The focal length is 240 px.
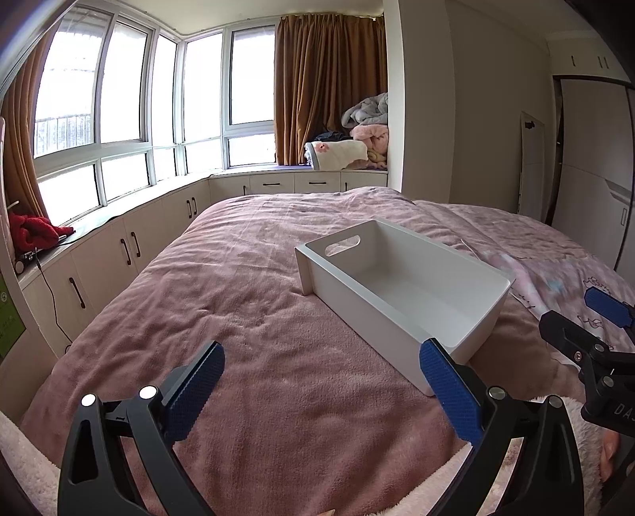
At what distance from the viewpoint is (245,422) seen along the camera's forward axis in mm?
221

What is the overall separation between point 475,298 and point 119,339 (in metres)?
0.565

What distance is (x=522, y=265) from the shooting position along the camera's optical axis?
0.426 m

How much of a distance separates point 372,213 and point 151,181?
2090 mm

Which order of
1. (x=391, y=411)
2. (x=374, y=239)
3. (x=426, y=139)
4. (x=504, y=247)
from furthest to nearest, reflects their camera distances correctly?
(x=426, y=139)
(x=504, y=247)
(x=374, y=239)
(x=391, y=411)

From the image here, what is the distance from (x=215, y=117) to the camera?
6.517 ft

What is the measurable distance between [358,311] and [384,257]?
19.7cm

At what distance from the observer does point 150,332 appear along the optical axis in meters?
0.320

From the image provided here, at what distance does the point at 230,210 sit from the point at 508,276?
0.841 meters

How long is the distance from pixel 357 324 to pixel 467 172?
1.790 meters

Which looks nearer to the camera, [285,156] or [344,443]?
[344,443]

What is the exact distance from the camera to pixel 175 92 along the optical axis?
1719 millimetres

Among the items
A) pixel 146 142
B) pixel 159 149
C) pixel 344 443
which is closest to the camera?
pixel 344 443

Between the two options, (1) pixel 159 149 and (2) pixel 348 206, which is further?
(1) pixel 159 149

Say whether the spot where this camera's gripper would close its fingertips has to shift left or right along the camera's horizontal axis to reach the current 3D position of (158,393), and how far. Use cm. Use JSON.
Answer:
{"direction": "left", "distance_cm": 5.4}

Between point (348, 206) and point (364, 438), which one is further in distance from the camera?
point (348, 206)

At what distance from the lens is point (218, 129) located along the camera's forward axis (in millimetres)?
2054

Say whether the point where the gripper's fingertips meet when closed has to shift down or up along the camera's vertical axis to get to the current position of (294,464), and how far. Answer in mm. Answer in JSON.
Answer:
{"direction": "down", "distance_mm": 150}

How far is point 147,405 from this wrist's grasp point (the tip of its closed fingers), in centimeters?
9.4

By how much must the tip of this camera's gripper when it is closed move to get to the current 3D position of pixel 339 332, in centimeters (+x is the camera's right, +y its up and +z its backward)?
(2.9, -4.9, -21.7)

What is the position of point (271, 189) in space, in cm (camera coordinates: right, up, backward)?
(-38.0, 65.6, -180.3)

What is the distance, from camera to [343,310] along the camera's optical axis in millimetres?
357

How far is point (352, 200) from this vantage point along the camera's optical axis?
2.755 ft

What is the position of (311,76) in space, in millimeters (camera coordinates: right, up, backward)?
(-78, 1774, -1666)

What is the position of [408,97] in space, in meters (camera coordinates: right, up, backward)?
(0.560, 1.124, -1.174)

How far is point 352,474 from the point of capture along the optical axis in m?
0.171

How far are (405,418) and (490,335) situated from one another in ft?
0.619
